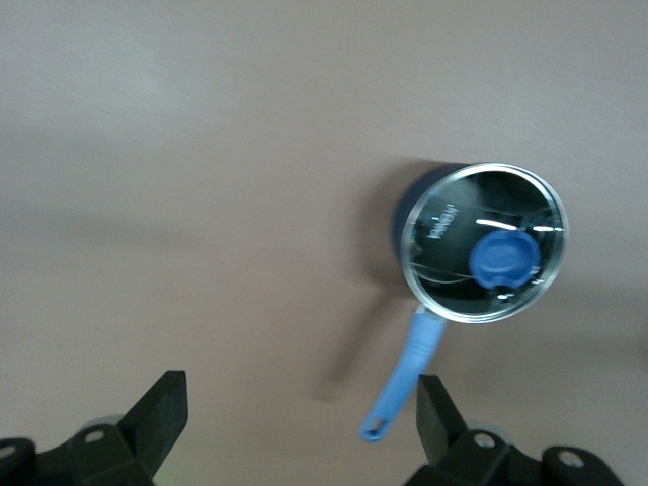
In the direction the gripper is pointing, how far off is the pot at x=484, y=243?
195 mm
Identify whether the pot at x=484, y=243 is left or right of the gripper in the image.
Right
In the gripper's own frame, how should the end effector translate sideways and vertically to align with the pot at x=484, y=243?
Right 152 mm, up 49 mm
